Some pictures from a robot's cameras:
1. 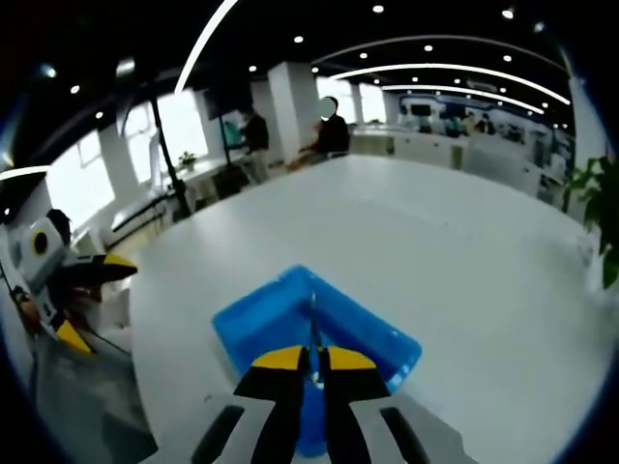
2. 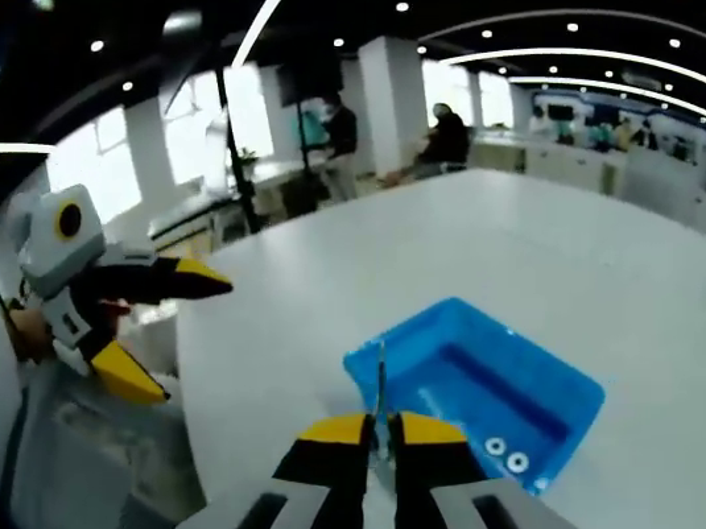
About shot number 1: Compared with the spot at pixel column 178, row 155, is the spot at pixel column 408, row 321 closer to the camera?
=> yes
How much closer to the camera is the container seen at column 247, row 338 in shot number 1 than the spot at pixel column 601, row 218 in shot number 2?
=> 266 millimeters
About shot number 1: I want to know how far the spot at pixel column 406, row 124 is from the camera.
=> 3891 millimeters
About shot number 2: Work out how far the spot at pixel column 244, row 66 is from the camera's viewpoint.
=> 2938 millimeters
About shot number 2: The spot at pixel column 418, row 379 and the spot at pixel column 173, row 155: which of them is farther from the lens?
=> the spot at pixel column 173, row 155
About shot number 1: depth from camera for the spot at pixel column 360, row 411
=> 47 millimeters
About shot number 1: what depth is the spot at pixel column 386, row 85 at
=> 4197 millimeters
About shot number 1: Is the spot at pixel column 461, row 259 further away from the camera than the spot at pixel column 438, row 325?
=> yes
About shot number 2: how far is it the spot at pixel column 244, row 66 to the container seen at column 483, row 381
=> 4269 millimeters
